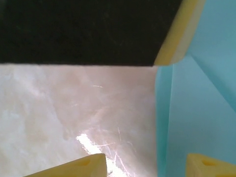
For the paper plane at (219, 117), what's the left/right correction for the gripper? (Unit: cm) Best guess: 5 cm to the right.
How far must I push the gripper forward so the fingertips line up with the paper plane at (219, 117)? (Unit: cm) Something like 4 cm.
